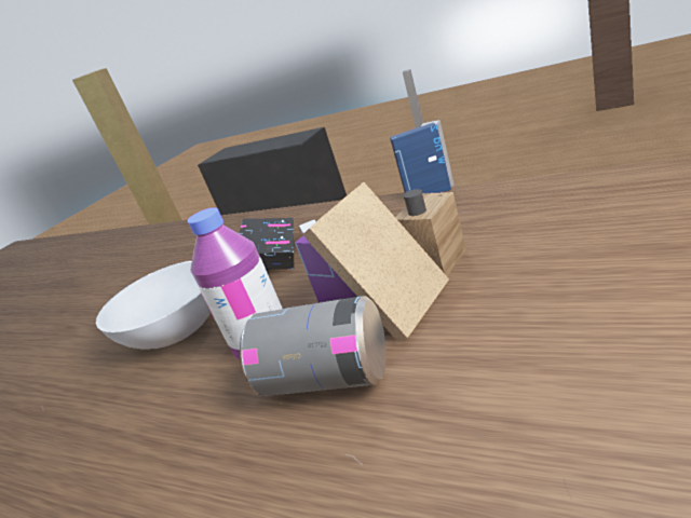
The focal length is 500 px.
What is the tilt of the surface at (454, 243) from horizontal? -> Approx. 90°.
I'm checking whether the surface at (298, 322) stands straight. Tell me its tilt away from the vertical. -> Approx. 74°.
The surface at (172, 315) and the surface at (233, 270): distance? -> Approx. 118 millimeters.
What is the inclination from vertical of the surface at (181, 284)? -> Approx. 29°.
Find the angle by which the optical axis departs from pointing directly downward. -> Approx. 64°.
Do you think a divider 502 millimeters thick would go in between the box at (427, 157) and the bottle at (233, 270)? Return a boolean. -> False
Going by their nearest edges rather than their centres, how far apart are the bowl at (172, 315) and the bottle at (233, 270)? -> Approx. 35 millimeters.
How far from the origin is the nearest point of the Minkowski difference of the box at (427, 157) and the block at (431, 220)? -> Approx. 157 millimeters.
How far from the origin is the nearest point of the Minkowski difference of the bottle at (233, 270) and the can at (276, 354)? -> Approx. 23 millimeters.
